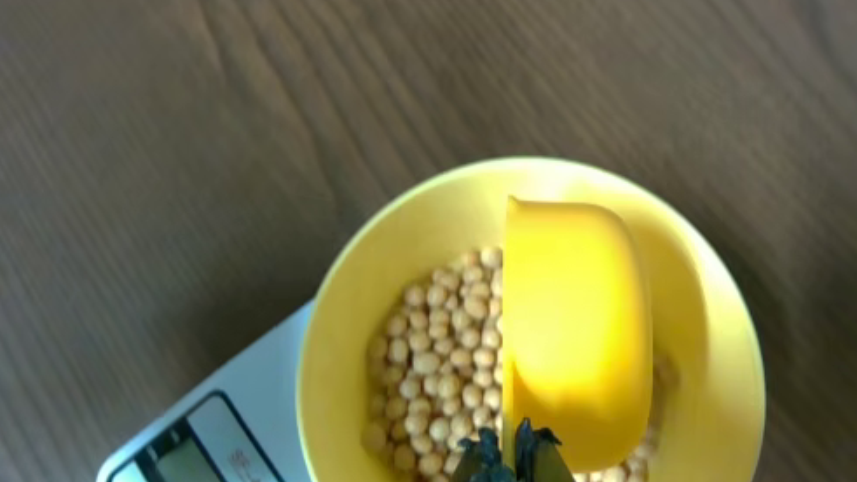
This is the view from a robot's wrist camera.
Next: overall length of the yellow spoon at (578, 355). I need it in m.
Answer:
0.052 m
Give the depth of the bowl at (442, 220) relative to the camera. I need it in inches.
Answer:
6.5 in
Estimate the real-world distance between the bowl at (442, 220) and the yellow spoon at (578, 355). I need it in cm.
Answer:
7.8 cm
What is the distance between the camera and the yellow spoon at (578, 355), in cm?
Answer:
10.1 cm
